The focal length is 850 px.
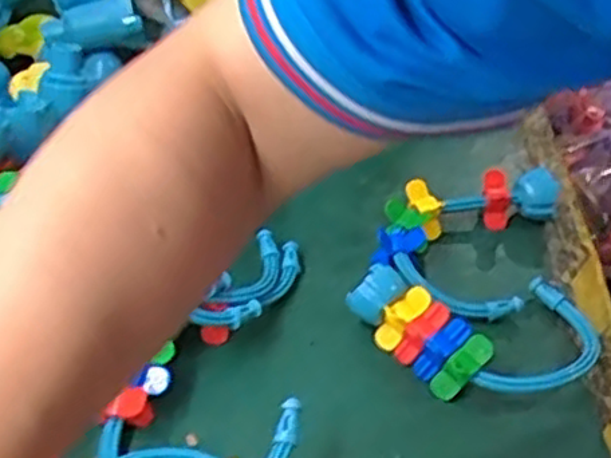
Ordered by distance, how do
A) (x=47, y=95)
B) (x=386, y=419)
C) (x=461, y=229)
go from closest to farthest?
(x=386, y=419)
(x=47, y=95)
(x=461, y=229)

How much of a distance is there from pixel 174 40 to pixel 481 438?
423 millimetres

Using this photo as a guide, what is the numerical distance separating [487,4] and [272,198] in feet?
0.381

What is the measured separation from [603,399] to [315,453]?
0.762 ft

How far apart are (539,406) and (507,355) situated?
5.3cm

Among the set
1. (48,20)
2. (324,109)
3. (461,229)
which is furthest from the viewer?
(48,20)

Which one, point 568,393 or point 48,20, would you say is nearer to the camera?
point 568,393

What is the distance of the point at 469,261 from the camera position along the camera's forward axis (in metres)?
0.764

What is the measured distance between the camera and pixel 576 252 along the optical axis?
0.770 metres

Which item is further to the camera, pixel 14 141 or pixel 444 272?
pixel 444 272

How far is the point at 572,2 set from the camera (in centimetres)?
24.9

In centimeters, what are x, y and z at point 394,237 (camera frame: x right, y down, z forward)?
(7.9, 0.8, 74.5)

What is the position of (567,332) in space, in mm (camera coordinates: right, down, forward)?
(218, 86, 699)

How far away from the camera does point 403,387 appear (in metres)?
0.652

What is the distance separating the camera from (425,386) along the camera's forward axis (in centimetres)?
65.3

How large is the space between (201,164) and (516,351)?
0.464 m

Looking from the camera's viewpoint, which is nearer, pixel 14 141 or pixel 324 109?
pixel 324 109

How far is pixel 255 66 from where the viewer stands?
30.0 centimetres

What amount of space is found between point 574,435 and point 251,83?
44.6 cm

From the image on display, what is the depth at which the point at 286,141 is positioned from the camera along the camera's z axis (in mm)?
305

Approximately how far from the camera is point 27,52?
93.3 cm

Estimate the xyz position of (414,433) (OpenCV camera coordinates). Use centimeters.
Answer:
(8.0, 15.0, 62.2)

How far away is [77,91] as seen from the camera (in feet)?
2.443
